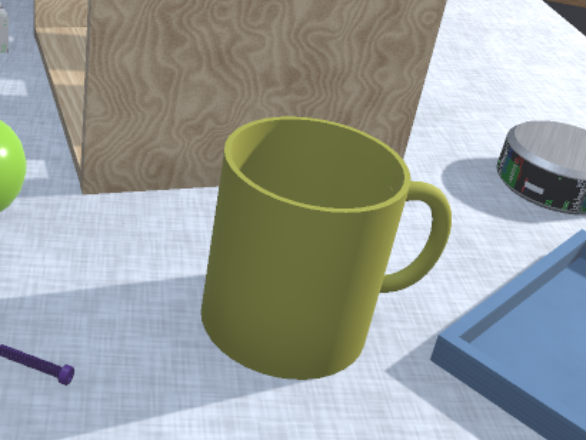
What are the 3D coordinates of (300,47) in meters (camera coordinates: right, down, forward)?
(0.005, -0.110, 0.526)

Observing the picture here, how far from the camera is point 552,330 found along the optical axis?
1.615 feet

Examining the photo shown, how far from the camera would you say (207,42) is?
0.499 metres

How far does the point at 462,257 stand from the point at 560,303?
63mm

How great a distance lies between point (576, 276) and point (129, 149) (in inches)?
11.47

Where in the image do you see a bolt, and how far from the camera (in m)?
[37,363], 0.390 m

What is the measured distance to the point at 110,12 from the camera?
0.464 metres

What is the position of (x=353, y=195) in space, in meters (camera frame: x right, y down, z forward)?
(0.032, -0.014, 0.455)

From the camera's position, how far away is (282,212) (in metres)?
0.373

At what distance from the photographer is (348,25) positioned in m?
0.530

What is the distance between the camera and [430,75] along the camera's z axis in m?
0.795

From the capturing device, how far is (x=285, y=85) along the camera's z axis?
538mm

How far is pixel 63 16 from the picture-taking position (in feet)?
2.361
